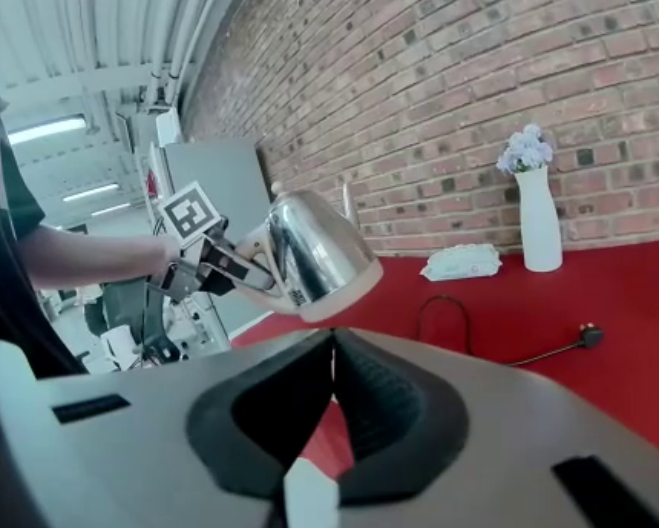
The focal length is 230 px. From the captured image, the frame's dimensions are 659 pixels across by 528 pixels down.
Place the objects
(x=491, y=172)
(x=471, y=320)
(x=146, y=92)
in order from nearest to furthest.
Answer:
(x=471, y=320) < (x=491, y=172) < (x=146, y=92)

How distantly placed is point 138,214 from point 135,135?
6.391 ft

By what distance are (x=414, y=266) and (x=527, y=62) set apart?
0.668 meters

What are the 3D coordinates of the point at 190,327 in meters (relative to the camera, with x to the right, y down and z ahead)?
(-1.372, 0.680, 2.155)

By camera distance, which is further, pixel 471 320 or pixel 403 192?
pixel 403 192

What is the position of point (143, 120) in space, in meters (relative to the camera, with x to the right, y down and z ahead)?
(-2.355, -1.652, 2.047)

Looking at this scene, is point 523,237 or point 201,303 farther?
point 201,303

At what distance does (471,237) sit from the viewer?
0.640m

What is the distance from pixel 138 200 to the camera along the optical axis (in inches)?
145.58

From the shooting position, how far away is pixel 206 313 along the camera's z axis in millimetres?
1112

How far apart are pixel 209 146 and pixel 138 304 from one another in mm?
1050

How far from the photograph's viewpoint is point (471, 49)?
380 millimetres

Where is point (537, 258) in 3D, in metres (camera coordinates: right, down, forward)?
(0.485, 0.010, 0.439)

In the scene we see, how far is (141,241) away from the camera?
0.284 meters

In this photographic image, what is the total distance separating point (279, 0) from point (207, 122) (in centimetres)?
144.9

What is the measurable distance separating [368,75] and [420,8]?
278mm

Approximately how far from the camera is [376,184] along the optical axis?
2.642 ft

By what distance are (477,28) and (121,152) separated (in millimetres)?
4764

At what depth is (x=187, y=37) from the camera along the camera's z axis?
1.053 meters

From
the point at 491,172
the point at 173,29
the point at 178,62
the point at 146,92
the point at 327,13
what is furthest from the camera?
the point at 146,92

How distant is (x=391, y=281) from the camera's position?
70.2 cm

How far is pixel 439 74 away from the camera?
18.55 inches
